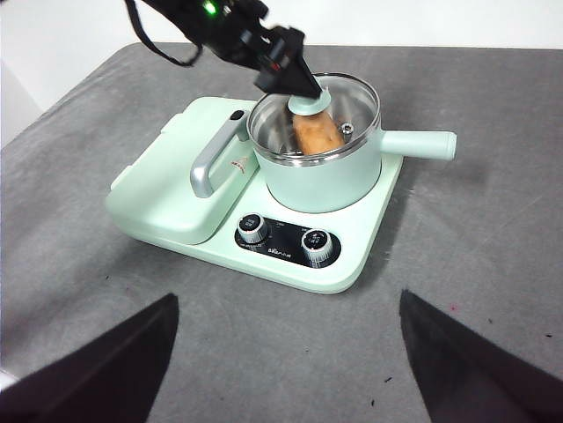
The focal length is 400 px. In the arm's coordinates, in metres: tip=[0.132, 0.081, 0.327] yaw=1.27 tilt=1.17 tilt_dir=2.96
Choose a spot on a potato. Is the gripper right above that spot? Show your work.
Potato: at (317, 133)
Spot straight below the gripper: below the picture
Gap right in the picture ~ -0.010 m
Gap up in the picture ~ 0.313 m
Picture right, in the arm's axes = (cos(yaw), sin(yaw)) = (cos(1.27), sin(1.27)) = (0.296, 0.955)
Picture up, in the arm's axes = (-sin(yaw), cos(yaw)) = (-0.955, 0.296)
Move = gap right * picture right + gap up * picture up = -0.010 * (0.296, 0.955) + 0.313 * (-0.955, 0.296) = (-0.302, 0.083) m
Goal = tip + move = (0.132, 0.081) + (-0.302, 0.083) = (-0.170, 0.164) m
Distance to move = sqrt((-0.302)**2 + 0.083**2) = 0.313 m
Lined up (within 0.02 m)? 0.313 >= 0.02, so no
